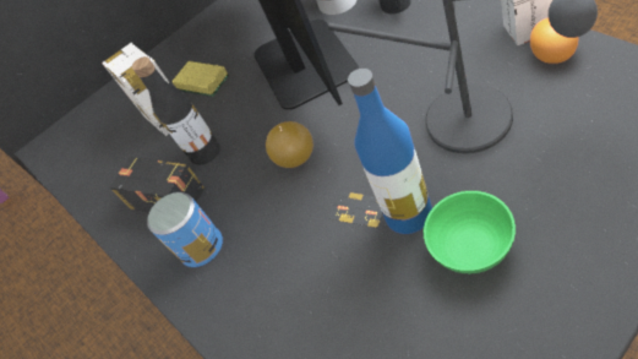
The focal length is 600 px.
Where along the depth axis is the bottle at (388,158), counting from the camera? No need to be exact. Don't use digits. seventy-seven centimetres
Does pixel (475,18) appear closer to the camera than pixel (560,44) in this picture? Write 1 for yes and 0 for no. 0
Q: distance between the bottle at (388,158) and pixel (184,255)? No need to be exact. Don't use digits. thirty-eight centimetres
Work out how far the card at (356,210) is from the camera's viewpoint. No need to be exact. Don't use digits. ninety-seven centimetres
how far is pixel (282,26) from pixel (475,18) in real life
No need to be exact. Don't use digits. thirty-eight centimetres
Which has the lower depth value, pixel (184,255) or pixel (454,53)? pixel (454,53)
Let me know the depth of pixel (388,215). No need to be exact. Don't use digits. eighty-nine centimetres
